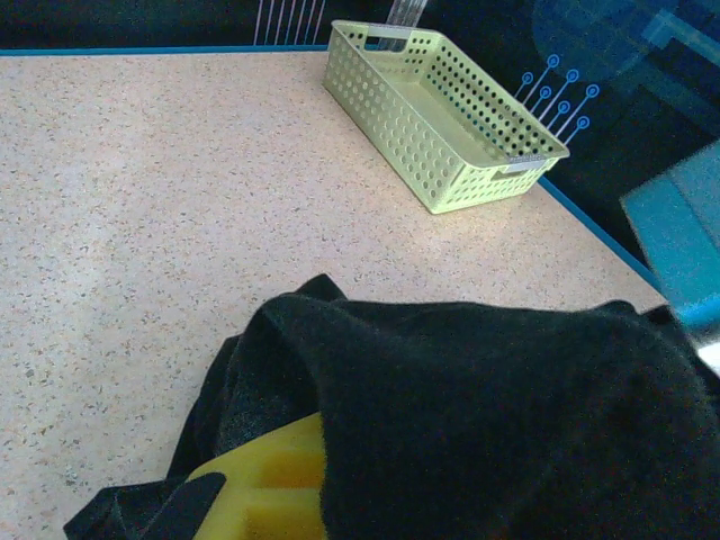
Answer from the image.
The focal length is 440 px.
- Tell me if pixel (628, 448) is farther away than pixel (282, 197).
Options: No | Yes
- No
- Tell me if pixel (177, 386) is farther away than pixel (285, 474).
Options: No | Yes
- Yes
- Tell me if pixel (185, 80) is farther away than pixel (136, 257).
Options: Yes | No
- Yes
